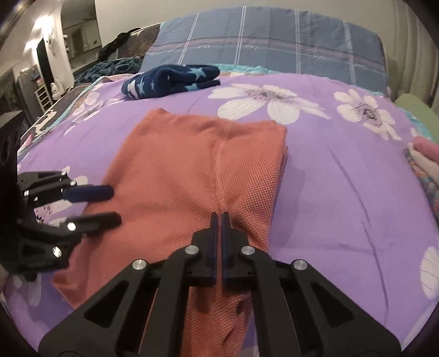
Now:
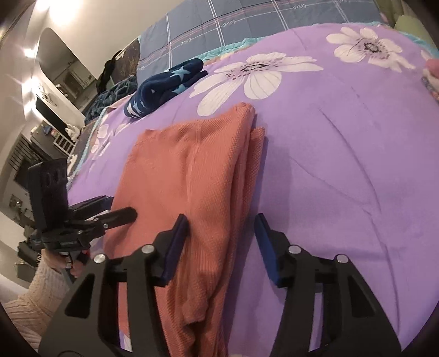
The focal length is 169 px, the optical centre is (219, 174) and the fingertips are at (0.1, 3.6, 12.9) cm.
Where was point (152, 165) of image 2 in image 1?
[165, 143]
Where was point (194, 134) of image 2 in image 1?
[221, 130]
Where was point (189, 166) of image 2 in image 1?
[216, 158]
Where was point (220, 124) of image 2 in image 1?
[253, 131]
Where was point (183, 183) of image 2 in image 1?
[209, 172]
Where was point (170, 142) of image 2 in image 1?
[192, 129]
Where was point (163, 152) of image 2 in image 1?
[181, 136]
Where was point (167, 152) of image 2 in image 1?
[187, 137]
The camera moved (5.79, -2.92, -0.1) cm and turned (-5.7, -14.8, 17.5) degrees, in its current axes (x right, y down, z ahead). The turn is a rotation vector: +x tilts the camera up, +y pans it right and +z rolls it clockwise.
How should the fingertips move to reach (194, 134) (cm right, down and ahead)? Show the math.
Match in image 1: (221, 130)
Lens distortion: small
Without the rotation = (221, 130) rotated by (5.7, 14.8, -17.5) degrees = (249, 105)
Disparity in x = 249 − 194 = 55 px
Pixels from centre = 249 − 219 = 30 px
Depth = (focal length × move right − pixels from centre × move ahead) ÷ disparity = (169 × 5.79 − 30 × (-0.1)) ÷ 55 = (978.51 − (-3)) ÷ 55 = 981.51 ÷ 55 = 17.8 cm
Right of the camera = (x − centre x) × depth ÷ focal length = (194 − 219) × 17.8 ÷ 169 = -2.6 cm
Down from the camera = (y − centre y) × depth ÷ focal length = (134 − 174) × 17.8 ÷ 169 = -4.2 cm
From the fingertips = (right, down, depth) − fingertips = (-2.6, -4.2, 17.8) − (0.1, 3.6, 12.9) = (-2.7, -7.8, 4.9) cm
Is that point where the fingertips would close? no
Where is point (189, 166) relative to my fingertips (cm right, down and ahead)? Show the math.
Match in image 1: (216, 158)
Lens distortion: small
Without the rotation = (216, 158) rotated by (5.7, 14.8, -17.5) degrees = (252, 135)
Disparity in x = 252 − 189 = 63 px
Pixels from centre = 252 − 219 = 33 px
Depth = (focal length × move right − pixels from centre × move ahead) ÷ disparity = (169 × 5.79 − 33 × (-0.1)) ÷ 63 = (978.51 − (-3.3)) ÷ 63 = 981.81 ÷ 63 = 15.6 cm
Right of the camera = (x − centre x) × depth ÷ focal length = (189 − 219) × 15.6 ÷ 169 = -2.8 cm
Down from the camera = (y − centre y) × depth ÷ focal length = (166 − 174) × 15.6 ÷ 169 = -0.7 cm
From the fingertips = (right, down, depth) − fingertips = (-2.8, -0.7, 15.6) − (0.1, 3.6, 12.9) = (-2.9, -4.3, 2.7) cm
Is that point where the fingertips would close? no
